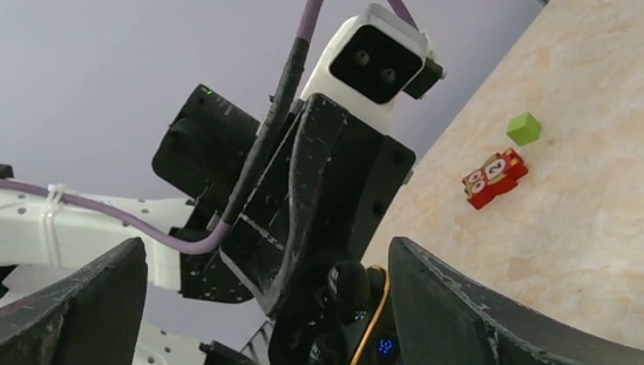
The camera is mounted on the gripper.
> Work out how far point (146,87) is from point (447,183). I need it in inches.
approx. 17.7 in
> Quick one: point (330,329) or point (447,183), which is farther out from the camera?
point (447,183)
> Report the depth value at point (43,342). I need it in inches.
approx. 3.1 in
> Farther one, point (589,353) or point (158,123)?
point (158,123)
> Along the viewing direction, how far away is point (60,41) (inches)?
approx. 27.1 in
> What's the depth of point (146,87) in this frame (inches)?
approx. 28.7 in
